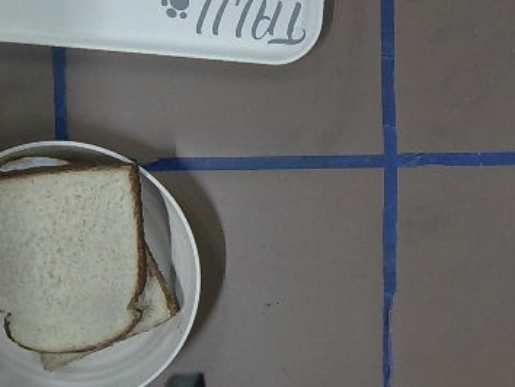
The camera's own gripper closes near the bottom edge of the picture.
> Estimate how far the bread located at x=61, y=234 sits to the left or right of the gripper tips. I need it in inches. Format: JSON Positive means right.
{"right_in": -8.6}
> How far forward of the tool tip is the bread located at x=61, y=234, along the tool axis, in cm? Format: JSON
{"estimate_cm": 30.5}
